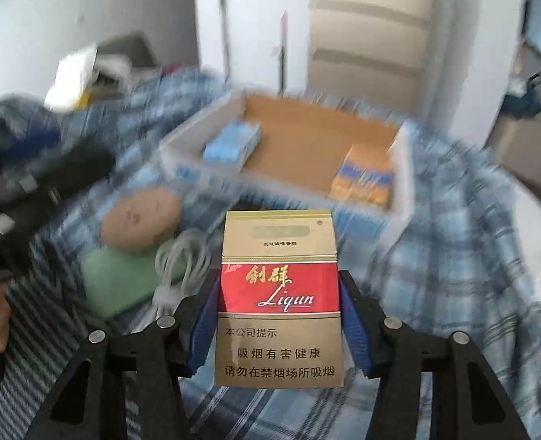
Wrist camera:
The range from the camera to the cardboard box located at (401, 184) is 20.5 centimeters.
The front-to-back separation from the spot at (270, 326) back to the spot at (220, 230) is 11.2 centimeters.
From the lens, the spot at (451, 299) is about 15.6 centimeters away.
The spot at (367, 21) is at a depth of 70.4 centimeters.
As the crow flies, the cardboard box located at (401, 184) to the spot at (451, 299) is 11.5 centimeters.
